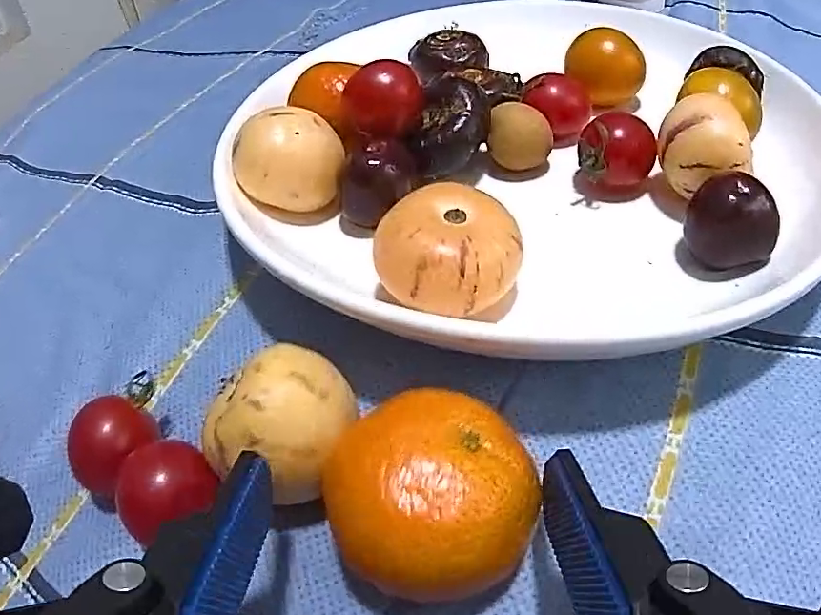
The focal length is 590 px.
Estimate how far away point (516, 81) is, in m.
0.243
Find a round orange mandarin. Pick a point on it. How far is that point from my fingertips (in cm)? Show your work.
Where the fingertips would meet: at (414, 476), depth ≈ 12.9 cm
Round orange mandarin: at (432, 492), depth ≈ 10.9 cm
Ahead = object depth - fingertip depth = 10.9 - 12.9 = -2.0 cm
Right of the fingertips ≈ 0.3 cm
Down from the fingertips ≈ -0.3 cm
Total distance = √(ahead² + right² + down²) = √((-2.0)² + 0.3² + (-0.3)²) = 2.0 cm
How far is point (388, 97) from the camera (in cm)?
20.1
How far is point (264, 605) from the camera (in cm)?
13.4
